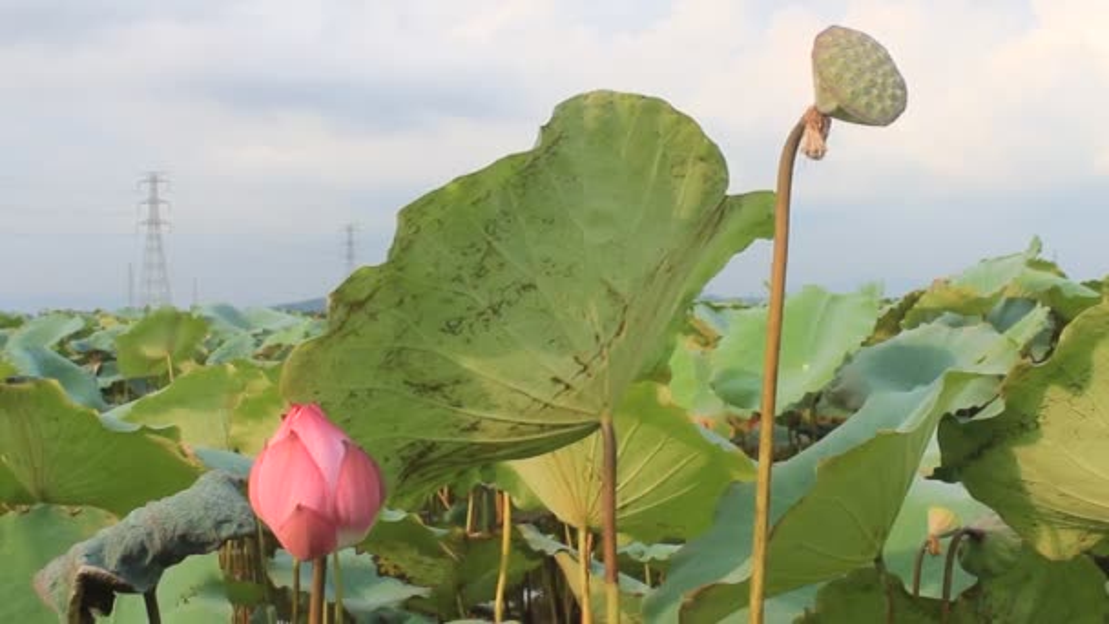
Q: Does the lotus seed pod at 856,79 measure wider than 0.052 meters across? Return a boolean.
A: True
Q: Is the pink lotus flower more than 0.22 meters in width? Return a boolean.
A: False
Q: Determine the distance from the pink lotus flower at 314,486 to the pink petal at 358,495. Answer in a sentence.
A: In the real scene, the pink lotus flower at 314,486 and the pink petal at 358,495 are separated by 0.04 meters, point to point.
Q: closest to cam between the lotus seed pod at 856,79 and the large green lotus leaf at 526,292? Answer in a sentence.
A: In the depth comparison of the lotus seed pod at 856,79 and the large green lotus leaf at 526,292, the closer one is the lotus seed pod.
